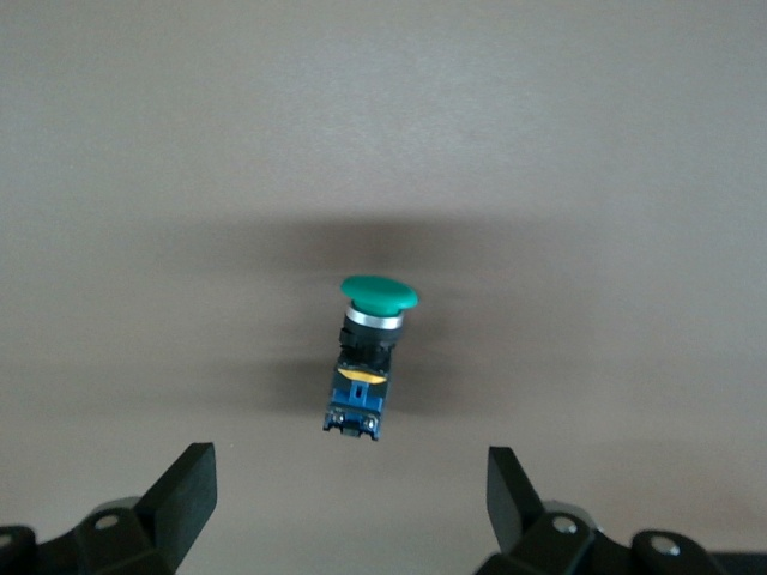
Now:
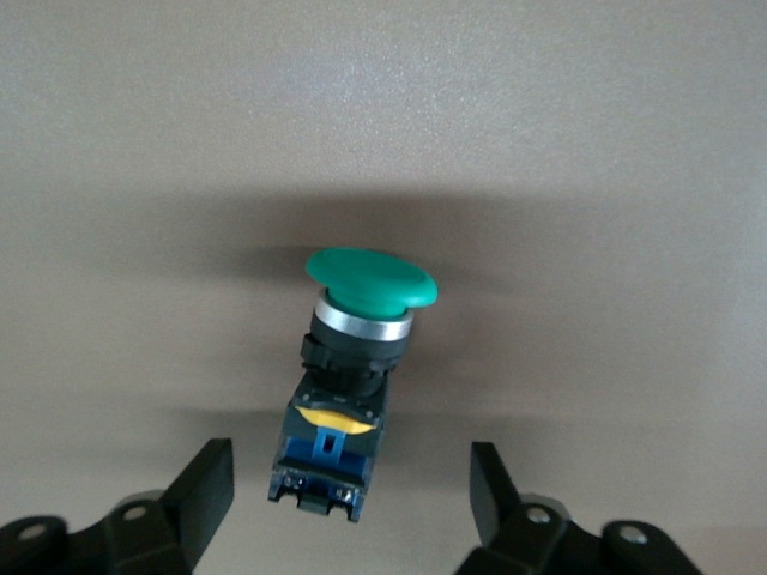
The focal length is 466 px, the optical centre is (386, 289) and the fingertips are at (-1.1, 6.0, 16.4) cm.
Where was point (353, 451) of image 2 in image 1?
[373, 395]
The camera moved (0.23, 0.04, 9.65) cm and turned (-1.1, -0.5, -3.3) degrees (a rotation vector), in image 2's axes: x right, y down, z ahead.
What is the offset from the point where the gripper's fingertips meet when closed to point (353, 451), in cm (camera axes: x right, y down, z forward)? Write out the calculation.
Match in image 1: (373, 395)
Lens distortion: small
With the camera's turn undone = (373, 395) rotated by (1.1, 0.5, 3.3) degrees = (371, 385)
Shift in y = 385 - 451 = -66 px
Pixels from centre = 385 - 289 = 96 px
Depth = (focal length * move down - pixels from centre * move ahead) / shift = (466 * 0.04 - 96 * 9.65) / (-66) = (18.64 - 926.4) / (-66) = -907.76 / (-66) = 13.8 cm
Right of the camera = (x - centre x) * depth / focal length = (353 - 386) * 13.8 / 466 = -1.0 cm
Down from the camera = (y - centre y) * depth / focal length = (451 - 289) * 13.8 / 466 = 4.8 cm
From the fingertips = (right, down, depth) - fingertips = (-1.0, 4.8, 13.8) - (-1.1, 6.0, 16.4) = (0.1, -1.2, -2.6) cm
Is that point where the fingertips would close? maybe
